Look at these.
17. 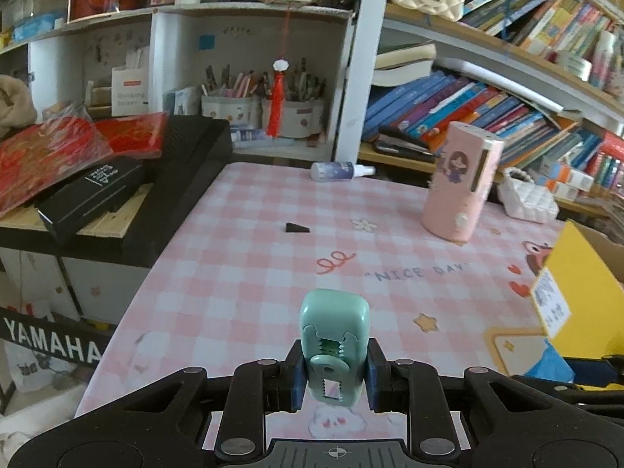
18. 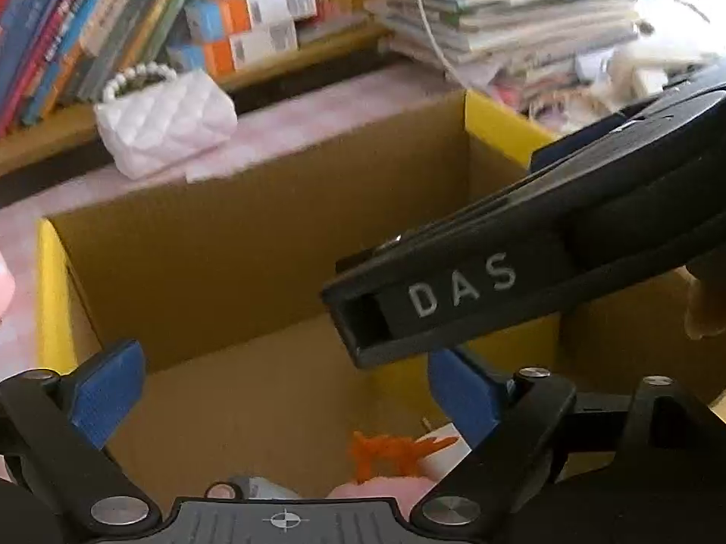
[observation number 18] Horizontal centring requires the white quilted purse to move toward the right.
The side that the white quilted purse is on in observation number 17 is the right.
